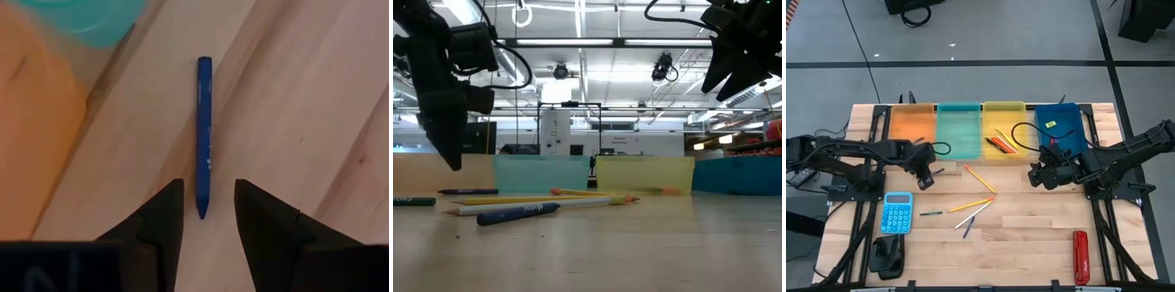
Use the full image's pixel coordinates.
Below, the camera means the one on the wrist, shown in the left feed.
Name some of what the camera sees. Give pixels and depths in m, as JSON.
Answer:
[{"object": "short blue crayon-like stick", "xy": [204, 122], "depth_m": 0.141}]

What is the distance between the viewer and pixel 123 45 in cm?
13.8

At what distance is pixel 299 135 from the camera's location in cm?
15.1

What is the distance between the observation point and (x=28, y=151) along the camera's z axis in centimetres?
13.5

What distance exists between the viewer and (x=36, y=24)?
13.3 cm

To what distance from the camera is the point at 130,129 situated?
14.1cm

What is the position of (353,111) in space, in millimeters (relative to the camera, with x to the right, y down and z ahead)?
(93, -20, 154)

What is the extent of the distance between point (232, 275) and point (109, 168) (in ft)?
0.31

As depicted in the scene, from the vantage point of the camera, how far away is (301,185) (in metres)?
0.15

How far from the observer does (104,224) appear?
0.14 metres

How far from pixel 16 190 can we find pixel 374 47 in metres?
0.21

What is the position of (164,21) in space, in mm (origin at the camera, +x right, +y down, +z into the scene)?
(-16, -66, 140)

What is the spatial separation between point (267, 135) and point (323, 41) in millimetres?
62

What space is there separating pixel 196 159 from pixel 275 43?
78mm

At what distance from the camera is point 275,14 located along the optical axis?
0.15 metres
